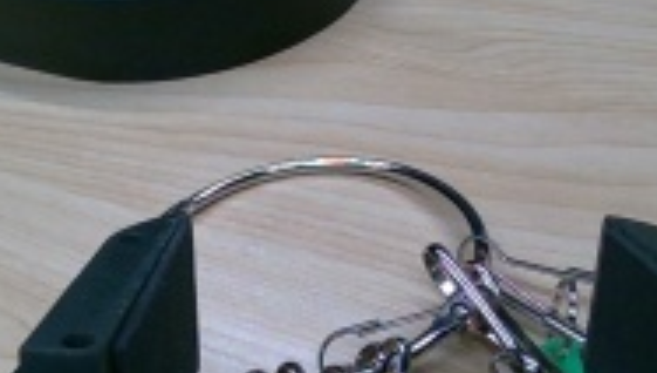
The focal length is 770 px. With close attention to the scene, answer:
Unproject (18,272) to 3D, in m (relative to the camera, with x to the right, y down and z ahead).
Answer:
(-0.078, 0.022, 0.193)

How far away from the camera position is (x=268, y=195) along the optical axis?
0.21 m

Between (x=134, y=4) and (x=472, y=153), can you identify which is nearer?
(x=472, y=153)

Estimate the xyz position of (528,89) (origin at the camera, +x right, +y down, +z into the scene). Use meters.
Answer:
(0.061, -0.029, 0.236)

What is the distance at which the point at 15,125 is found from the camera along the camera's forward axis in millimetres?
242

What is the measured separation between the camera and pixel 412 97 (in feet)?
0.78

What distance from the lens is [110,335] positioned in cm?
7.1

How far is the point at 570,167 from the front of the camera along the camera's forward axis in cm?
20.8

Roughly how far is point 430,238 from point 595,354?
94mm

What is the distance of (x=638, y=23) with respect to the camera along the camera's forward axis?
0.26m

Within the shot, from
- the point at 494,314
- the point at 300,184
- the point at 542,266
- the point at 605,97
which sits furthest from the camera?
the point at 605,97

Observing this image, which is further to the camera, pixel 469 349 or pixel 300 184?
pixel 300 184

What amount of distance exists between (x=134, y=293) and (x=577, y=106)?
178 millimetres

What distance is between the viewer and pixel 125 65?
0.821 feet

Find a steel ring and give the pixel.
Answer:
(328, 167)

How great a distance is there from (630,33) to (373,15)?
0.09 m

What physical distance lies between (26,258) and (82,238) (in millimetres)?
15

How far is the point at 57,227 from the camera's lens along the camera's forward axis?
204mm
